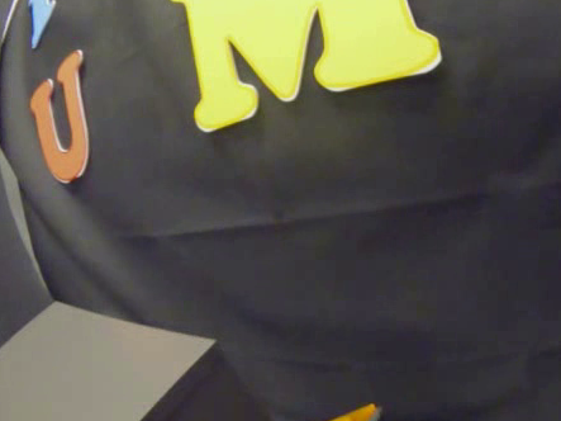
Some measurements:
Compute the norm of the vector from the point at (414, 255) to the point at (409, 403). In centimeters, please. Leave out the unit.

38.9

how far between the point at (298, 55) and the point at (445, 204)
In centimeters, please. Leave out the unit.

29.9

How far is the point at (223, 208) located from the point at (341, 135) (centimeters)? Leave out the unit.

25.5

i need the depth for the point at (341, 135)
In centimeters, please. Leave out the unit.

51.7

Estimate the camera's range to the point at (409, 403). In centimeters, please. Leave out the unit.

68.3

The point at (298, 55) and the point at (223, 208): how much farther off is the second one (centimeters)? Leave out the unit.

17.4

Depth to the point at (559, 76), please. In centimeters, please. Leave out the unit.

35.0

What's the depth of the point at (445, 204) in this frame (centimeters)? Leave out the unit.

48.4

